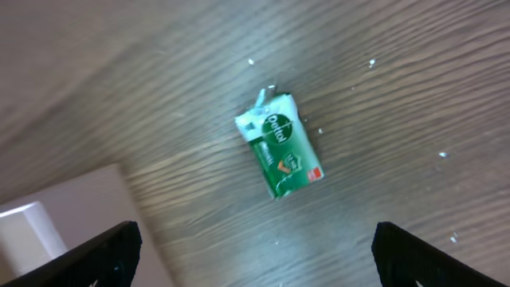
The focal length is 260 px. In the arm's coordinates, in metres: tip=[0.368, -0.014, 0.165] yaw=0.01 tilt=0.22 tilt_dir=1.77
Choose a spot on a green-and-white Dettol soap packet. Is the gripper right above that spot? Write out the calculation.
Green-and-white Dettol soap packet: pixel (269, 126)
Going straight down, the gripper lands at: (260, 146)
Error right in the picture ≈ 0.008 m
Error up in the picture ≈ 0.019 m
Picture right, in the arm's axes = (cos(yaw), sin(yaw)) = (cos(0.01), sin(0.01)) = (1.000, 0.010)
Picture up, in the arm's axes = (-sin(yaw), cos(yaw)) = (-0.010, 1.000)
Move = error right × picture right + error up × picture up = 0.008 × (1.000, 0.010) + 0.019 × (-0.010, 1.000) = (0.008, 0.019) m
Target = tip + move = (0.368, -0.014) + (0.008, 0.019) = (0.376, 0.005) m
Length of the move = √(0.008² + 0.019²) = 0.021 m
Lined up (within 0.02 m)? 0.021 ≥ 0.02, so no
